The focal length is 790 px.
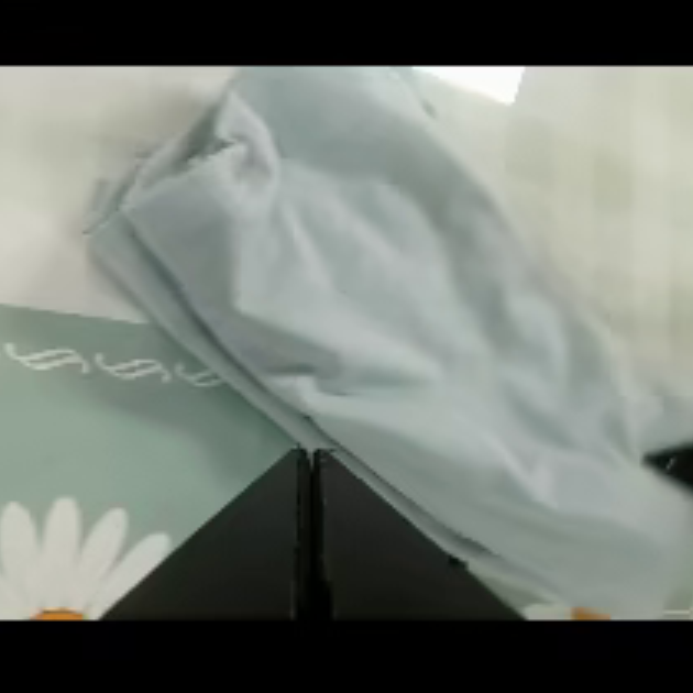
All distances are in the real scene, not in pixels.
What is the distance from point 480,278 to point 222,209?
0.159 metres

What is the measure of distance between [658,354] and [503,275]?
5.70 inches

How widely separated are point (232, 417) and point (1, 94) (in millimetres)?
159

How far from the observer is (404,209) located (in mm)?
412

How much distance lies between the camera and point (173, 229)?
1.103 feet

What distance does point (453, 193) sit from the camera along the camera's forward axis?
1.422 ft

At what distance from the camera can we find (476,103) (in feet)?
1.482

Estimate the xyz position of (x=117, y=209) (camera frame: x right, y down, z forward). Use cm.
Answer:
(-9.5, -5.7, 32.5)

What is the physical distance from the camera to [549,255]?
0.473 meters

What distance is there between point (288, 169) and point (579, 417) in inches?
9.04

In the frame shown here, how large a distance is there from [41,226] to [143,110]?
69 millimetres

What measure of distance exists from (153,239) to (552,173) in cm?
26.1

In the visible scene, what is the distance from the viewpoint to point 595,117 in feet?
1.684

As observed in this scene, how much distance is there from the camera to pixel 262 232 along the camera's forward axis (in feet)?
1.176

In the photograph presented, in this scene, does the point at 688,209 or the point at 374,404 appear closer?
the point at 374,404

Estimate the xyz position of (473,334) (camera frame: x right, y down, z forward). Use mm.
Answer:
(69, -6, 432)

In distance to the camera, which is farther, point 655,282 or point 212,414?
point 655,282

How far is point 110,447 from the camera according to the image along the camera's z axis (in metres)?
0.312

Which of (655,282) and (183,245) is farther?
(655,282)

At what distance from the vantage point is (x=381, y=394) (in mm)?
389

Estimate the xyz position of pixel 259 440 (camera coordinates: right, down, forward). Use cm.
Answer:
(-3.9, 4.2, 35.1)
